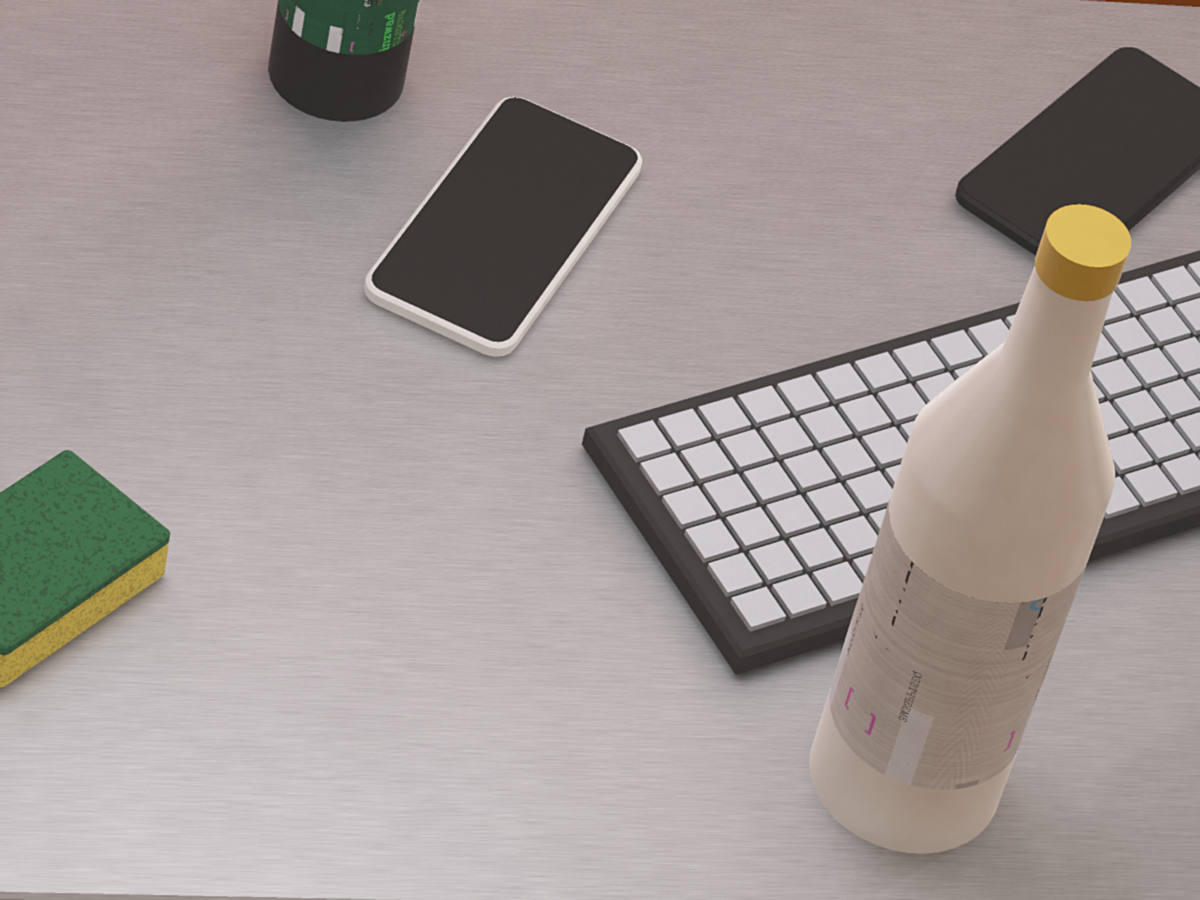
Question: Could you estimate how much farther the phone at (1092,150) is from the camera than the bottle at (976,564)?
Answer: around 40 centimetres

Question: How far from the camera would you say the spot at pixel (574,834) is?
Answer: around 178 centimetres

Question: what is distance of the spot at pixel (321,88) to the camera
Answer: around 201 centimetres

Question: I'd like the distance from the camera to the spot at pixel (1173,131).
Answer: around 210 centimetres

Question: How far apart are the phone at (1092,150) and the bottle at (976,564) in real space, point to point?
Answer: around 44 centimetres

